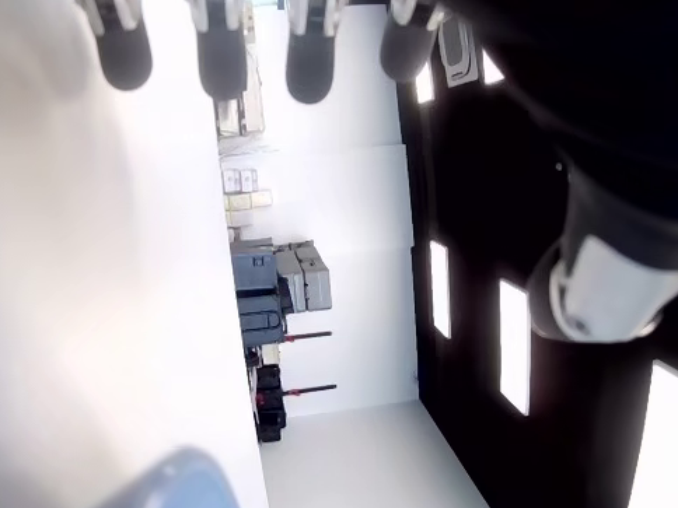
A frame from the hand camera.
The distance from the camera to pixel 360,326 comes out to 14 feet.
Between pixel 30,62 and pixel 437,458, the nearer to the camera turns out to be pixel 30,62.
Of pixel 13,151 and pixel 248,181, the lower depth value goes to pixel 13,151.
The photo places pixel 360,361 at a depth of 14 feet.
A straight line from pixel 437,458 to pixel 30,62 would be 13 feet long.
